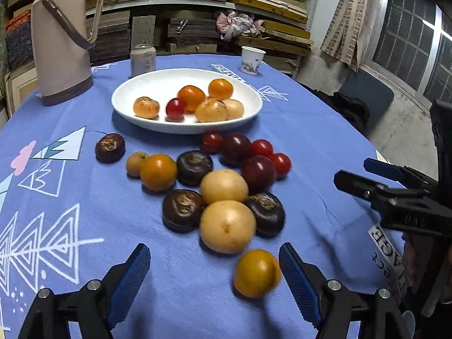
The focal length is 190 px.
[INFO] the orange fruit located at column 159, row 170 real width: 37mm.
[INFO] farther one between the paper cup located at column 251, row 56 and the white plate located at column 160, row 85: The paper cup.
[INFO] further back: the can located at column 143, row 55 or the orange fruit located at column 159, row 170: The can.
